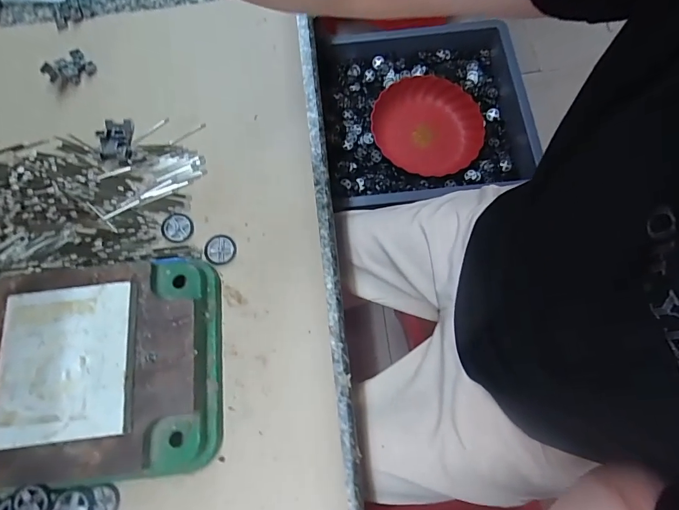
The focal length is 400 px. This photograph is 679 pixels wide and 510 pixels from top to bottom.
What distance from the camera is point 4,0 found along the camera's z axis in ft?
1.516

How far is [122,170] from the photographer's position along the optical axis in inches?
15.40

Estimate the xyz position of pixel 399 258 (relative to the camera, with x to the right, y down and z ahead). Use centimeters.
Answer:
(8.5, 0.5, 57.1)

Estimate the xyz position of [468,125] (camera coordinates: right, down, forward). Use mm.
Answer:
(289, -289, 907)

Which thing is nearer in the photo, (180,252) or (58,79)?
(180,252)

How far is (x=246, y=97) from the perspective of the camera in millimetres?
402

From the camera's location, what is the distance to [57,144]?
1.325 feet

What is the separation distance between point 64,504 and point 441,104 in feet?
3.000

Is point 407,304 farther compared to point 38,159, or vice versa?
point 407,304

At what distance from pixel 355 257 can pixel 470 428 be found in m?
0.263

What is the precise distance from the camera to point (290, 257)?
1.189ft

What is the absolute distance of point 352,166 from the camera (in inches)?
34.26

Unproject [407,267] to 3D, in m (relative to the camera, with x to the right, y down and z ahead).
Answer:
(0.096, 0.018, 0.572)

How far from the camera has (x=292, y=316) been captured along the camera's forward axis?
34.5 centimetres

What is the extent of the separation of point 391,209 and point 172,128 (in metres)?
0.327

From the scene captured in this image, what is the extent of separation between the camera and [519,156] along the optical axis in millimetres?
857

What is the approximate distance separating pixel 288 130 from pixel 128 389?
0.870 feet

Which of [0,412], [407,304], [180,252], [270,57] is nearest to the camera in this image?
[0,412]

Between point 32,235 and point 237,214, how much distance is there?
187 mm

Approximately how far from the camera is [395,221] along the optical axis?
569mm

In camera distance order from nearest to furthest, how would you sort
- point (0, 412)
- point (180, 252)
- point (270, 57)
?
point (0, 412)
point (180, 252)
point (270, 57)

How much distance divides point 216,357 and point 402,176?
0.624 metres
